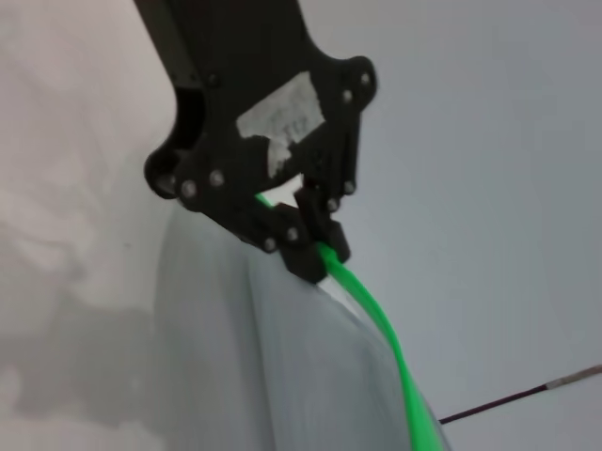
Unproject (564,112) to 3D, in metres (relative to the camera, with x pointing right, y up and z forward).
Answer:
(0.180, 0.080, 0.402)

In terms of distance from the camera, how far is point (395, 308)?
0.479m

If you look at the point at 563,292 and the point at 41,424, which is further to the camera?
the point at 563,292

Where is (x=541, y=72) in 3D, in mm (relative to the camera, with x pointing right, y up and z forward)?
(168, 111, 413)

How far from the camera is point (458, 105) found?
45.2 centimetres

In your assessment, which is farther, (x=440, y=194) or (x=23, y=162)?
(x=440, y=194)

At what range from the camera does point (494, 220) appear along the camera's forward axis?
0.431m

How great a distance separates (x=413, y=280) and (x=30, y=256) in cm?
29.0

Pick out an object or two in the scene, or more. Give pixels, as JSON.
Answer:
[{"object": "zipper", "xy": [385, 328]}]

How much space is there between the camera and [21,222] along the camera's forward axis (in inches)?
11.96

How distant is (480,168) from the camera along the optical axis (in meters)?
0.440

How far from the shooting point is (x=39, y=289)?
294 mm

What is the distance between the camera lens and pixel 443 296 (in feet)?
1.489

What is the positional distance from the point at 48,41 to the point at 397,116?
0.269 m

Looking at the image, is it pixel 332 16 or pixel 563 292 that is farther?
pixel 332 16

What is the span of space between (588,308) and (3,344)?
35.1 centimetres

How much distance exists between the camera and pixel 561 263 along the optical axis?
1.316 ft

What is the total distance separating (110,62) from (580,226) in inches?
13.67
